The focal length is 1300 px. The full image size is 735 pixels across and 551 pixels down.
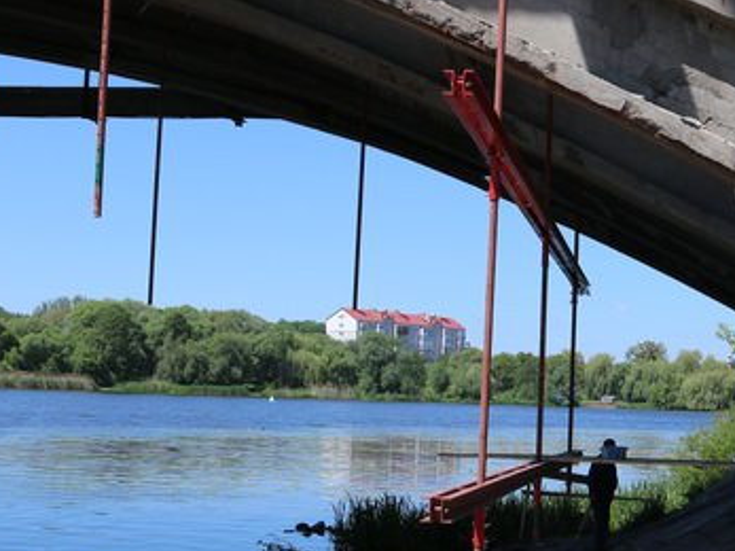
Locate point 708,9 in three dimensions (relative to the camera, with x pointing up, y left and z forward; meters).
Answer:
(1.88, -2.41, 9.18)

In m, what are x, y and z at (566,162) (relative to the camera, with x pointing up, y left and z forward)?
(1.00, -1.76, 11.45)

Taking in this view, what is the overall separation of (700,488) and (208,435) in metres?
46.6

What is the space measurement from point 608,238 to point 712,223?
18.0 feet

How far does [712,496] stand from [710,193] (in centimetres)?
1010

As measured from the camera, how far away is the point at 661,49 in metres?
9.43

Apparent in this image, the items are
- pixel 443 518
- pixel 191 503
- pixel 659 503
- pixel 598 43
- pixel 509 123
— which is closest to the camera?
pixel 443 518

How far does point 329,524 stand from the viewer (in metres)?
31.9

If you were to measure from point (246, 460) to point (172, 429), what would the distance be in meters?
23.3

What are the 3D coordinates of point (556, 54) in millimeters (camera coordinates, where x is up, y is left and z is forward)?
(1616, -1380, 9533)

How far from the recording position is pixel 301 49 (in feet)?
37.8

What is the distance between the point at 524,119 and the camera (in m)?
11.5

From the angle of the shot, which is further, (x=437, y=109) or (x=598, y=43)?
(x=437, y=109)

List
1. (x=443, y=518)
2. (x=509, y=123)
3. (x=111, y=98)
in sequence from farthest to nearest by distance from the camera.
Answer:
1. (x=111, y=98)
2. (x=509, y=123)
3. (x=443, y=518)

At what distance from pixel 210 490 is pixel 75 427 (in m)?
35.5

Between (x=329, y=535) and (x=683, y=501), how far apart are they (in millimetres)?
8150

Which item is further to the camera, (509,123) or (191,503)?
(191,503)

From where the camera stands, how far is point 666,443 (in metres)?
77.2

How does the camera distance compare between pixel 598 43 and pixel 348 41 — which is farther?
pixel 348 41

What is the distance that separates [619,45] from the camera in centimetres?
950

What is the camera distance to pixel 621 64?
9475 millimetres

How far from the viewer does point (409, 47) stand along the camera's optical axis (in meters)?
11.5

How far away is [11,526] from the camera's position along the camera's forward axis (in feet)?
99.5
